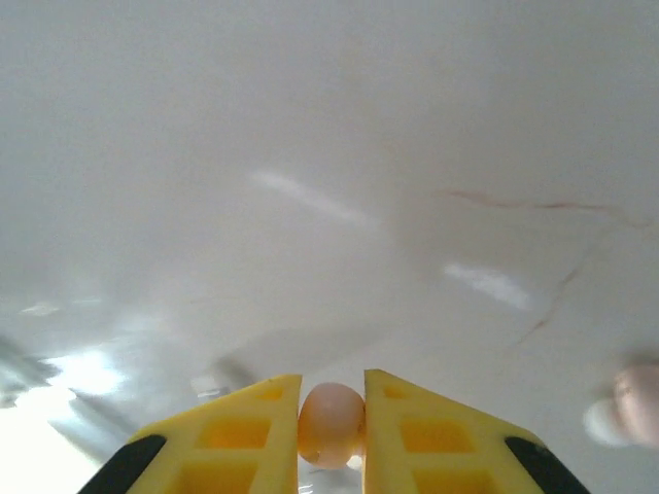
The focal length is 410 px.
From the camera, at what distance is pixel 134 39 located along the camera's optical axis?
4.80 inches

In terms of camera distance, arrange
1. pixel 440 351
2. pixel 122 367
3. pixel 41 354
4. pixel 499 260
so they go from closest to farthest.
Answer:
1. pixel 499 260
2. pixel 440 351
3. pixel 122 367
4. pixel 41 354

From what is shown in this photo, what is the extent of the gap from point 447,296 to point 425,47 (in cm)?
6.7

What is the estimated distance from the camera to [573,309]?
4.17 inches

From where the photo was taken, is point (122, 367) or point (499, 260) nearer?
point (499, 260)

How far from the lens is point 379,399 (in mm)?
75

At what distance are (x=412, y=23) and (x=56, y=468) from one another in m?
0.430

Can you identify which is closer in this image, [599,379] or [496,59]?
[496,59]

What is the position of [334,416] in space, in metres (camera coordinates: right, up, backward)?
(0.001, -0.033, -0.078)

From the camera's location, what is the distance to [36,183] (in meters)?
0.174

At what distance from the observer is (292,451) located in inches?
2.45

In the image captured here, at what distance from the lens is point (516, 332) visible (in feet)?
0.379

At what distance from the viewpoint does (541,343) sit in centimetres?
11.4

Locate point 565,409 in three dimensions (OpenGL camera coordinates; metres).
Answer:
(0.072, -0.049, -0.120)

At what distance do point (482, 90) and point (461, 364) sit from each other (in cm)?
8.2

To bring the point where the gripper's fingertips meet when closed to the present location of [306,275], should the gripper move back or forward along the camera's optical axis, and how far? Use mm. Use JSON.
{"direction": "forward", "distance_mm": 43}

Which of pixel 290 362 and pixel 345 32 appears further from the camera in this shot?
pixel 290 362

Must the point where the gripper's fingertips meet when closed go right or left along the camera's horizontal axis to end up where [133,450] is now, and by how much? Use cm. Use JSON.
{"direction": "left", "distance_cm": 3.0}

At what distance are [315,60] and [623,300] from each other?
0.323ft

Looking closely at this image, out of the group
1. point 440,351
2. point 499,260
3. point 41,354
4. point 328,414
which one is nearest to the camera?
point 328,414

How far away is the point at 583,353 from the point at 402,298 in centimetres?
5.2

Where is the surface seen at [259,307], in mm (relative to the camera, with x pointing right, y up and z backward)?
(-25, -23, -153)

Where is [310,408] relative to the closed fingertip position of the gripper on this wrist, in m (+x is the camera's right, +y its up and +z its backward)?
(-0.005, 0.001, 0.013)

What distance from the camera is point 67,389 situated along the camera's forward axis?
259mm

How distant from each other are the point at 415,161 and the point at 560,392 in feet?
0.266

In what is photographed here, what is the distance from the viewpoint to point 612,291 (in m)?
0.100

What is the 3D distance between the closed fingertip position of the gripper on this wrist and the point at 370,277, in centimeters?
4.3
